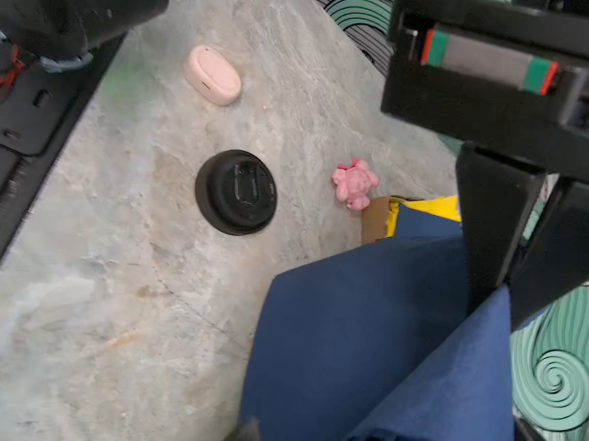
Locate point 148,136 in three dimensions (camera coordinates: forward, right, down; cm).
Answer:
(38.8, -13.5, -7.5)

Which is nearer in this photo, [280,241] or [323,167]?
[280,241]

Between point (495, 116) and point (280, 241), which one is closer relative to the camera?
point (495, 116)

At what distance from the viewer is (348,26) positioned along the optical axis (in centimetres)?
60.7

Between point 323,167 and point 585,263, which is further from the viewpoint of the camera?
point 323,167

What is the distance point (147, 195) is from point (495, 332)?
1.172 feet

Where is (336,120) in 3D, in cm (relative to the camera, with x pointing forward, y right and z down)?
(53.0, 6.9, -14.2)

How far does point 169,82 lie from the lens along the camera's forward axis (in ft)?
1.324

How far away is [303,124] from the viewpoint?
494 mm

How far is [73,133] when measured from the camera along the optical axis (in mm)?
357

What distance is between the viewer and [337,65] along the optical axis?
0.542 metres

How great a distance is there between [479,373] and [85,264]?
0.350m

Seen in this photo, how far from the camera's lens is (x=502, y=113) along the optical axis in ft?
0.231

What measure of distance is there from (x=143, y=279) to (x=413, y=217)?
0.366m

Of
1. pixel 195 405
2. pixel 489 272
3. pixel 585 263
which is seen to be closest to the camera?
pixel 585 263

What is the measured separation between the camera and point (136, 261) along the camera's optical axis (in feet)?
1.214

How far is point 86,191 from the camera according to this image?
1.168ft

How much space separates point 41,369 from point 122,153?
0.182 meters

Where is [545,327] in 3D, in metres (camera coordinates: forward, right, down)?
(0.587, 0.505, 0.202)

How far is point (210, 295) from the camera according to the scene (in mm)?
403

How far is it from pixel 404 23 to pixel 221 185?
322 millimetres

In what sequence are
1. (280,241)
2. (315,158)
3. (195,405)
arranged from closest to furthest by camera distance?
(195,405) < (280,241) < (315,158)

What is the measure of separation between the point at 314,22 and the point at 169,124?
0.874ft
